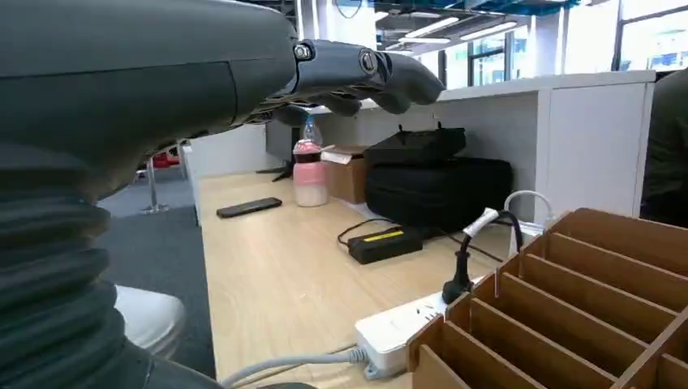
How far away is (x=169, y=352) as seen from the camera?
92.7cm
